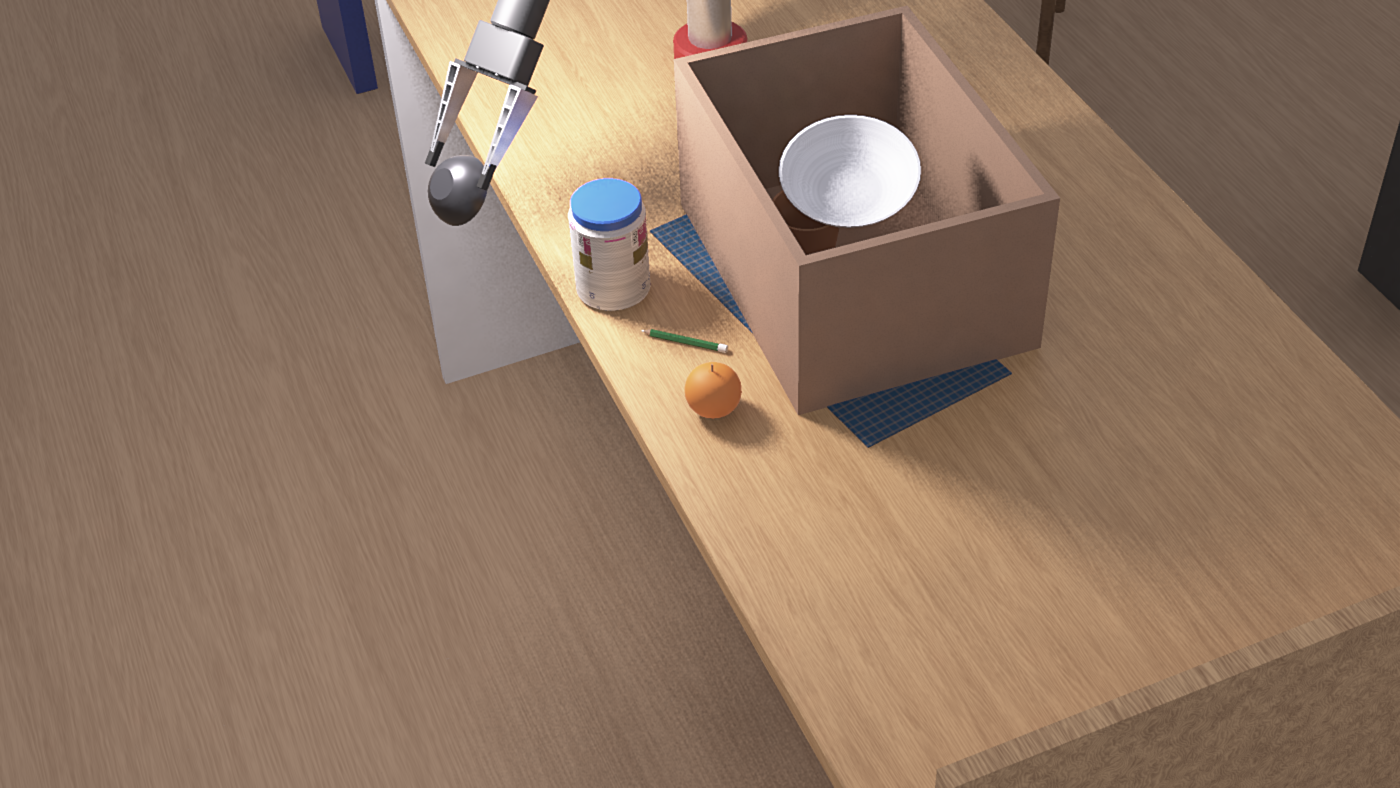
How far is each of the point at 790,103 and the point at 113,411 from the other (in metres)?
1.583

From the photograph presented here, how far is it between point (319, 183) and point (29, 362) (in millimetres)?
681

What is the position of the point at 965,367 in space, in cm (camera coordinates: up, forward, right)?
(3.0, 213.5, 30.2)

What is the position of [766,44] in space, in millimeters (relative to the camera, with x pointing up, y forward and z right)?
(415, 2225, 79)

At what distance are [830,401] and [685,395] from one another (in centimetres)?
16.3

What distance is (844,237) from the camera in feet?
7.560

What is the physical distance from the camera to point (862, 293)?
78.65 inches

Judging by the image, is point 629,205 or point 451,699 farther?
point 451,699

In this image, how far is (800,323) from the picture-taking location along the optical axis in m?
1.996

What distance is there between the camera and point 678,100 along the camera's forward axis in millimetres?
2238

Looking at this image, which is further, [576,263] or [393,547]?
[393,547]

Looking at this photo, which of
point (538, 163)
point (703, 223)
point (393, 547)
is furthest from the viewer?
point (393, 547)

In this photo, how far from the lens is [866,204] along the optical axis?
6.976 feet

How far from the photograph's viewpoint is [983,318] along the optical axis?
6.857 ft

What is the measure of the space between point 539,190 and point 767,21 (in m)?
0.476

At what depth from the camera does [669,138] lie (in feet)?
8.083

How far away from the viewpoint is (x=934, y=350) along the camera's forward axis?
209.8cm
